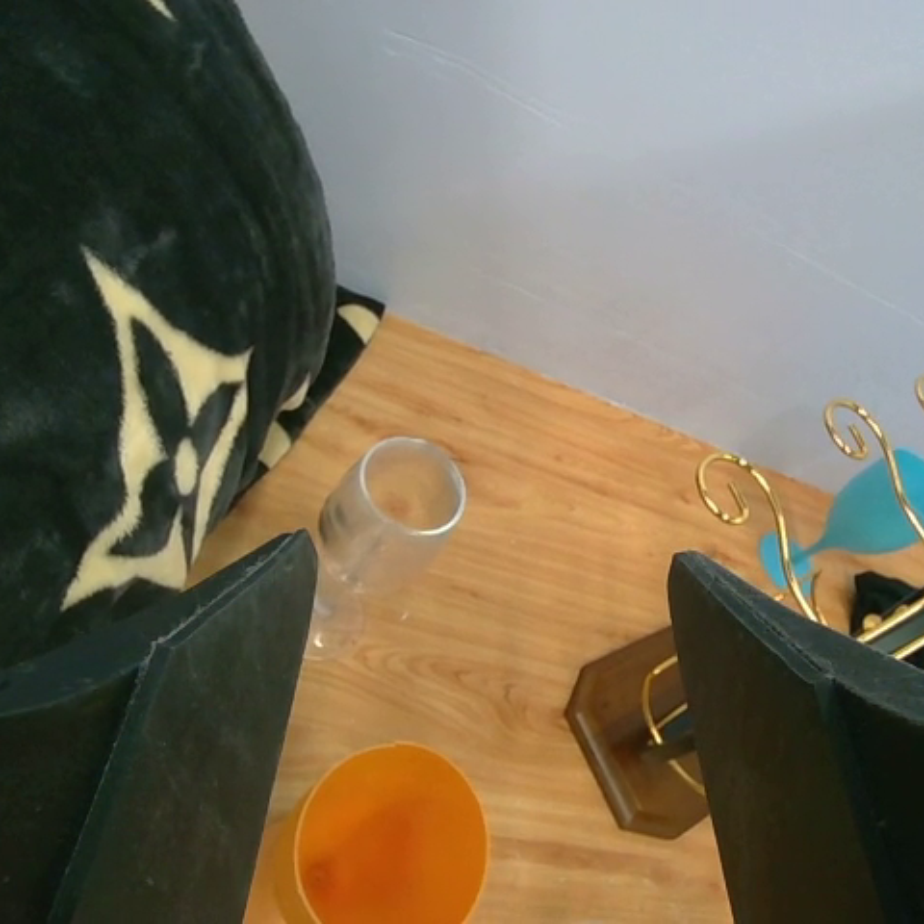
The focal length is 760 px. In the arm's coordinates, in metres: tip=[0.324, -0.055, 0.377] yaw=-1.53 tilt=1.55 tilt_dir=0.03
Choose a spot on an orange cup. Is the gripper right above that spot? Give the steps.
Orange cup: at (384, 846)
Where the gripper would land: (180, 873)
Error right in the picture ~ 0.084 m
Error up in the picture ~ 0.009 m
Picture right, in the arm's axes = (cos(yaw), sin(yaw)) = (cos(-1.53), sin(-1.53)) = (0.041, -0.999)
Picture up, in the arm's axes = (-sin(yaw), cos(yaw)) = (0.999, 0.041)
Move = error right * picture right + error up * picture up = 0.084 * (0.041, -0.999) + 0.009 * (0.999, 0.041) = (0.012, -0.084) m
Target = tip + move = (0.324, -0.055) + (0.012, -0.084) = (0.336, -0.139) m
Length of the move = sqrt(0.012**2 + (-0.084)**2) = 0.085 m
Lined up (within 0.02 m)? 0.085 >= 0.02, so no
